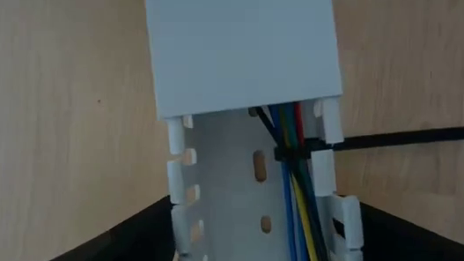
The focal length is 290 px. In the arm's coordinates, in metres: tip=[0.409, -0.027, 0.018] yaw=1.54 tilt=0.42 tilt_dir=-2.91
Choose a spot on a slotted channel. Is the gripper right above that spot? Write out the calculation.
Slotted channel: at (257, 214)
Going straight down, the gripper lands at: (260, 201)
Gap right in the image: about -0.002 m
Gap up in the image: about -0.005 m
Image right, in the arm's axes = (cos(yaw), sin(yaw)) = (cos(1.54), sin(1.54)) = (0.031, 1.000)
Image up, in the arm's axes = (-sin(yaw), cos(yaw)) = (-1.000, 0.031)
Move = gap right * image right + gap up * image up = -0.002 * (0.031, 1.000) + (-0.005) * (-1.000, 0.031) = (0.005, -0.002) m
New position = tip + move = (0.409, -0.027) + (0.005, -0.002) = (0.414, -0.029) m
Distance to move = sqrt(0.005^2 + (-0.002)^2) = 0.005 m
Lined up (within 0.02 m)? 0.005 < 0.02, so yes
